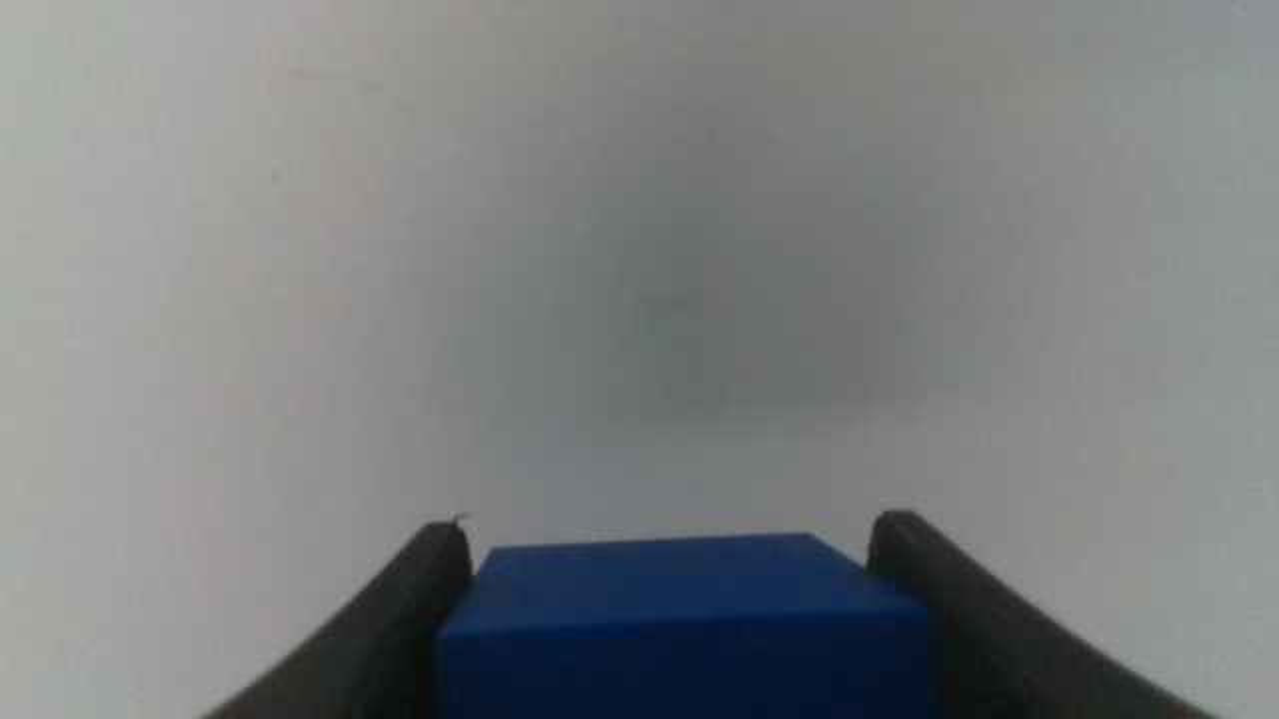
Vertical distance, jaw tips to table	10.0 cm
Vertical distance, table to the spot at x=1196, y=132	0.0 cm
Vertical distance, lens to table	21.7 cm
